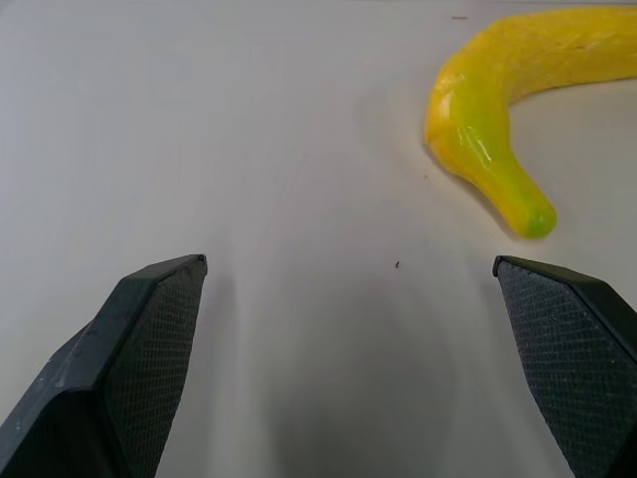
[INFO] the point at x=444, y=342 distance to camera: 4in
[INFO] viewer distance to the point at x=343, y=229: 5in
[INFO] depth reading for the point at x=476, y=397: 4in
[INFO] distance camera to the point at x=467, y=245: 5in
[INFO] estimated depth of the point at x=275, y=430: 4in
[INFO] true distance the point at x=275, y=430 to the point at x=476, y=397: 2in
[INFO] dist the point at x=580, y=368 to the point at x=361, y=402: 2in
